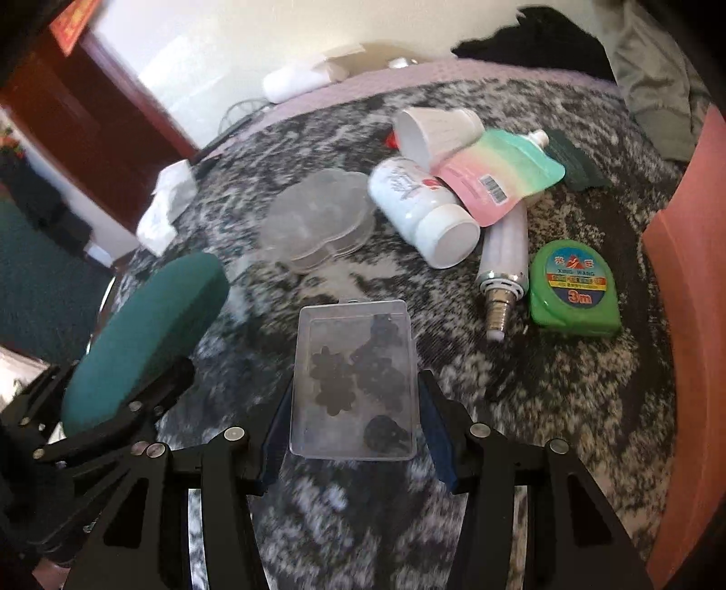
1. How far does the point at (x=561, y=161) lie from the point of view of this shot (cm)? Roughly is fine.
I'd estimate 16 centimetres.
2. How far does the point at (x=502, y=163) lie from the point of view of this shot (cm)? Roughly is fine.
I'd estimate 14 centimetres.
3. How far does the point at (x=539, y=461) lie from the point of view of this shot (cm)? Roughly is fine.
I'd estimate 6 centimetres.
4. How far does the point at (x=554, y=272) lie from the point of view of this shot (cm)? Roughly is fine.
I'd estimate 13 centimetres.
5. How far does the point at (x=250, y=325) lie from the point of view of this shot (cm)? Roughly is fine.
I'd estimate 20 centimetres.
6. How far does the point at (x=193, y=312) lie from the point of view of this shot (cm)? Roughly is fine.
I'd estimate 13 centimetres.
